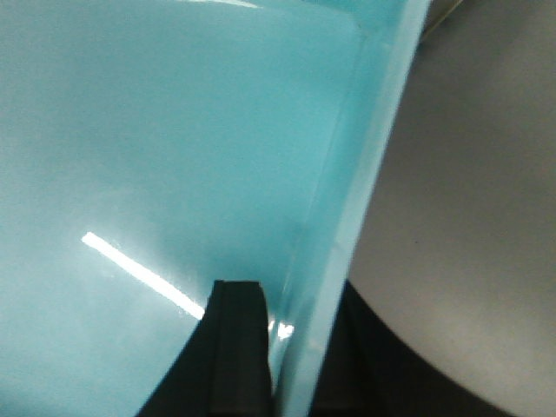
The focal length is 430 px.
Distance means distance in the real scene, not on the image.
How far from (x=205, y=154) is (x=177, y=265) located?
4.3cm

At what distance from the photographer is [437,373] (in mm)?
70

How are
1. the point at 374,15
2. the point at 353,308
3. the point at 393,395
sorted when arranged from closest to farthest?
the point at 393,395 < the point at 353,308 < the point at 374,15

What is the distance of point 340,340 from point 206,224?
9.1 cm

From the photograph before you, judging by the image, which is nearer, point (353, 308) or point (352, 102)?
point (353, 308)

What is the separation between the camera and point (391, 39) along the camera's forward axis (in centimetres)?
14.6

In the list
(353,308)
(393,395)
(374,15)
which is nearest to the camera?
(393,395)

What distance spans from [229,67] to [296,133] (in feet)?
0.12

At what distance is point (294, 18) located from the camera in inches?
6.33

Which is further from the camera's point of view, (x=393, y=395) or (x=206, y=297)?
(x=206, y=297)

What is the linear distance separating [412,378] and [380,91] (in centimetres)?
10.6

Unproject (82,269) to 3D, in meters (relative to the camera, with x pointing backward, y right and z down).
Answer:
(-0.166, -0.074, 0.029)

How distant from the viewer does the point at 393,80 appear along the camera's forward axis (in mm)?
167

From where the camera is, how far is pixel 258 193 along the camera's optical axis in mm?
160

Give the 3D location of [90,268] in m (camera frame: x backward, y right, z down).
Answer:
(-0.165, -0.071, 0.029)

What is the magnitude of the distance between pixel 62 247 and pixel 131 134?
5.1 centimetres

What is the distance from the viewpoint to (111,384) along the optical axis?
164 mm

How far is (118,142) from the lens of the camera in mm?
166

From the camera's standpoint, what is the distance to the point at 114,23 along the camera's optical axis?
0.558 feet

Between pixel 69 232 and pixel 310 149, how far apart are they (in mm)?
98

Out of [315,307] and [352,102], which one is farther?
[352,102]

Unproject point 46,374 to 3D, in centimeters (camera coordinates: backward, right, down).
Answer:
(-16.7, -8.9, 7.0)

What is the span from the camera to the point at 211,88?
16.3cm
